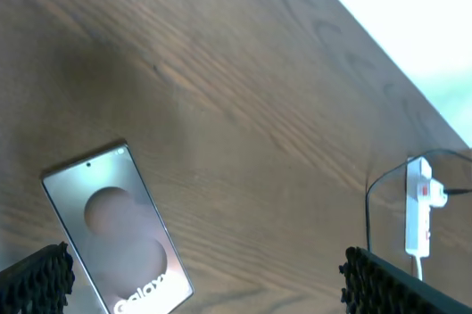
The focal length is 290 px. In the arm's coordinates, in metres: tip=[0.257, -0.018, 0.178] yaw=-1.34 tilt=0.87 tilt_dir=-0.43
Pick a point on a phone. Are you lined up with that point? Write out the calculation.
Phone: pixel (119, 233)
Where the gripper would land if lowered vertically: (82, 234)
Error right in the picture ≈ 0.031 m
Error up in the picture ≈ 0.000 m
Picture right, in the arm's axes = (cos(yaw), sin(yaw)) = (cos(-1.34), sin(-1.34)) = (0.229, -0.973)
Picture up, in the arm's axes = (-sin(yaw), cos(yaw)) = (0.973, 0.229)
Move = error right × picture right + error up × picture up = 0.031 × (0.229, -0.973) + 0.000 × (0.973, 0.229) = (0.007, -0.030) m
Goal = tip + move = (0.257, -0.018) + (0.007, -0.030) = (0.264, -0.048) m
Distance to move = √(0.007² + (-0.030)²) = 0.031 m
Lined up (within 0.02 m)? 0.031 ≥ 0.02, so no
